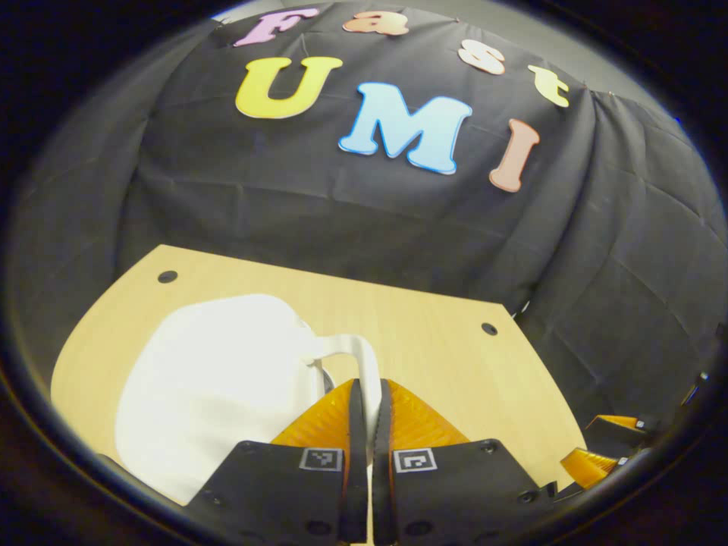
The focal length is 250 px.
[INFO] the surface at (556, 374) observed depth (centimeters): 68
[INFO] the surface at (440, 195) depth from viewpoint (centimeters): 78
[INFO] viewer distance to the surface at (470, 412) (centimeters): 38
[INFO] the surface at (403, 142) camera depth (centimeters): 70
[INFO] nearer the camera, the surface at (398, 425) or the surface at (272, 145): surface at (398, 425)
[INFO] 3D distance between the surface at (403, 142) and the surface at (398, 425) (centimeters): 84
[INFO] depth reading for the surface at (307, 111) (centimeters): 65
